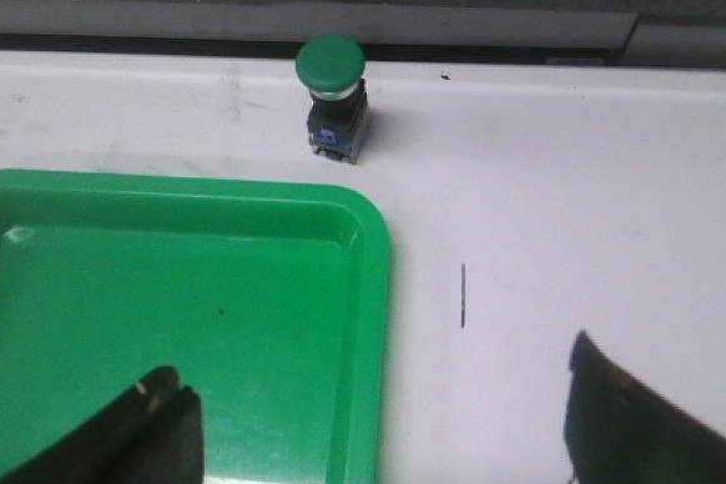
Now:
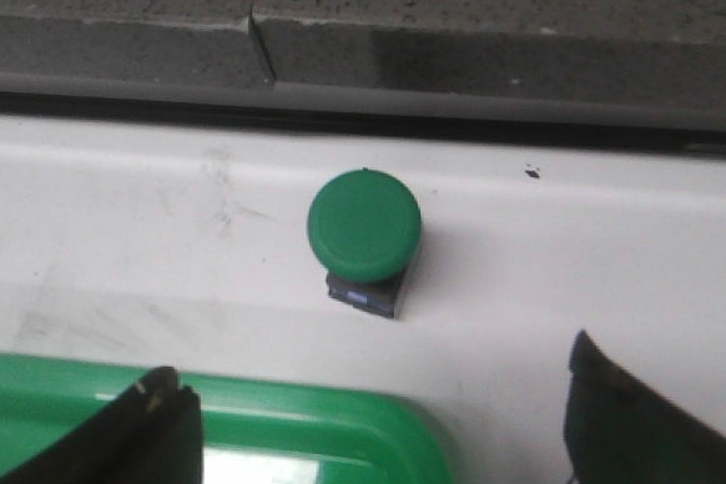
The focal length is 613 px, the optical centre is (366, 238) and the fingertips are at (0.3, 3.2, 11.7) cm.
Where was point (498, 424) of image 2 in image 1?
[420, 220]
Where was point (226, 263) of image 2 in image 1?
[237, 135]
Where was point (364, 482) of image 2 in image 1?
[333, 257]
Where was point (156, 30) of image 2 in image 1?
out of view
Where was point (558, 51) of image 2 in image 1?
out of view
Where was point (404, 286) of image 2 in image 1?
[360, 139]
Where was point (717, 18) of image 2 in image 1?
out of view
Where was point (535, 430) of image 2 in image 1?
[445, 223]
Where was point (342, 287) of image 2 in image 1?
[317, 127]
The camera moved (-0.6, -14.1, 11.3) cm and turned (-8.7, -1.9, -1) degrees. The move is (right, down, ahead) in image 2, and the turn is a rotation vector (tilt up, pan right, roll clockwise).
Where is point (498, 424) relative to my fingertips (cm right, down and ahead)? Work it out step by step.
In image 1: (420, 220)
Lens distortion: small
With the camera's turn undone = (420, 220) rotated by (8.7, 1.9, 1) degrees = (443, 127)
Parallax in y = 127 − 424 = -297 px
Pixels from centre = 127 − 238 = -111 px
Depth = (focal length × move down − pixels from centre × move ahead) ÷ parallax = (613 × (-14.1) − (-111) × 11.3) ÷ (-297) = (-8643.3 − (-1254.3)) ÷ (-297) = -7389 ÷ (-297) = 24.9 cm
Right of the camera = (x − centre x) × depth ÷ focal length = (498 − 366) × 24.9 ÷ 613 = 5.4 cm
Down from the camera = (y − centre y) × depth ÷ focal length = (424 − 238) × 24.9 ÷ 613 = 7.6 cm
From the fingertips = (right, down, depth) − fingertips = (5.4, 7.6, 24.9) − (0.3, 3.2, 11.7) = (5.1, 4.4, 13.2) cm
Between the fingers? no
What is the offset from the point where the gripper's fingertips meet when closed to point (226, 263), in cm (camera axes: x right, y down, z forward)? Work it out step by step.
In image 1: (237, 135)
Lens distortion: small
With the camera's turn undone = (237, 135) rotated by (8.7, 1.9, 1) degrees = (256, 35)
Parallax in y = 35 − 263 = -228 px
Pixels from centre = 35 − 238 = -203 px
Depth = (focal length × move down − pixels from centre × move ahead) ÷ parallax = (613 × (-14.1) − (-203) × 11.3) ÷ (-228) = (-8643.3 − (-2293.9)) ÷ (-228) = -6349.4 ÷ (-228) = 27.8 cm
Right of the camera = (x − centre x) × depth ÷ focal length = (226 − 366) × 27.8 ÷ 613 = -6.3 cm
Down from the camera = (y − centre y) × depth ÷ focal length = (263 − 238) × 27.8 ÷ 613 = 1.1 cm
From the fingertips = (right, down, depth) − fingertips = (-6.3, 1.1, 27.8) − (0.3, 3.2, 11.7) = (-6.6, -2.1, 16.1) cm
Between the fingers? no
